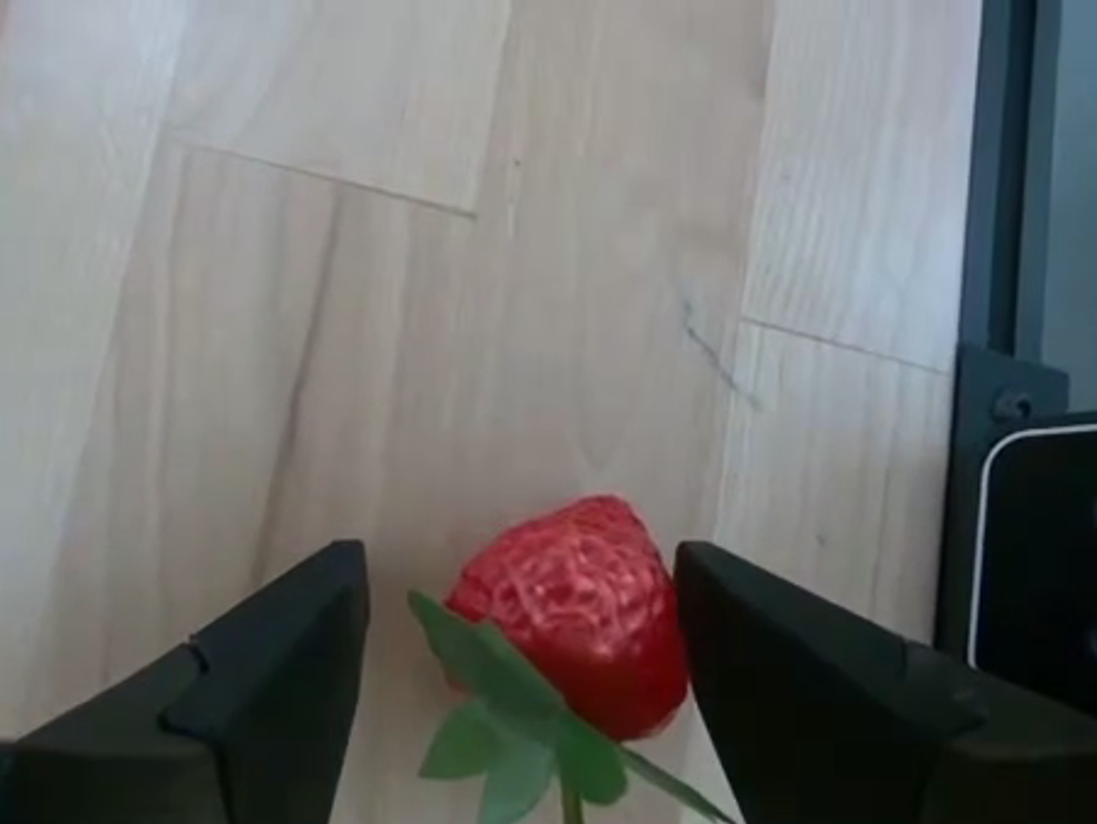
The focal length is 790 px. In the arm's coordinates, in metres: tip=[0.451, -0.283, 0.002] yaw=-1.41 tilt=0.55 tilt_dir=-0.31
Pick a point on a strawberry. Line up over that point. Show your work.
Strawberry: at (578, 618)
Spot straight below the gripper: (523, 584)
Error right in the picture ≈ 0.001 m
Error up in the picture ≈ -0.004 m
Picture right, in the arm's axes = (cos(yaw), sin(yaw)) = (cos(-1.41), sin(-1.41)) = (0.160, -0.987)
Picture up, in the arm's axes = (-sin(yaw), cos(yaw)) = (0.987, 0.160)
Move = error right × picture right + error up × picture up = 0.001 × (0.160, -0.987) + (-0.004) × (0.987, 0.160) = (-0.004, -0.002) m
Target = tip + move = (0.451, -0.283) + (-0.004, -0.002) = (0.447, -0.285) m
Distance to move = √((-0.004)² + (-0.002)²) = 0.004 m
Lined up before moving (within 0.02 m)? 0.004 < 0.02, so yes
